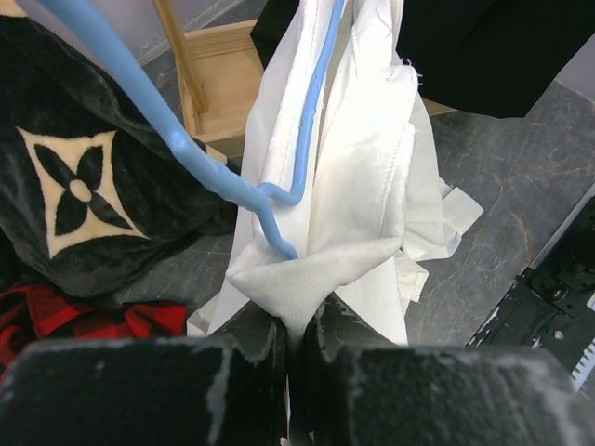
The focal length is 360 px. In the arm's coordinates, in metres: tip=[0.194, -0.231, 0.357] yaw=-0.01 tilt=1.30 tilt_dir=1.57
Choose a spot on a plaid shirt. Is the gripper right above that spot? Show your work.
Plaid shirt: pixel (35, 313)
Going straight down, the gripper lands at: (297, 269)
Offset right in the picture ≈ -0.290 m
Offset up in the picture ≈ 0.027 m, after correcting for the viewing angle (in raw pixels, the point is below the landing spot)
Picture right, in the arm's axes = (cos(yaw), sin(yaw)) = (cos(-0.01), sin(-0.01)) = (1.000, -0.010)
Picture up, in the arm's axes = (-sin(yaw), cos(yaw)) = (0.010, 1.000)
Move = offset right × picture right + offset up × picture up = -0.290 × (1.000, -0.010) + 0.027 × (0.010, 1.000) = (-0.290, 0.030) m
New position = tip + move = (0.194, -0.231) + (-0.290, 0.030) = (-0.096, -0.201) m
Distance to move = √((-0.290)² + 0.030²) = 0.292 m
Lined up (within 0.02 m)? 0.292 ≥ 0.02, so no
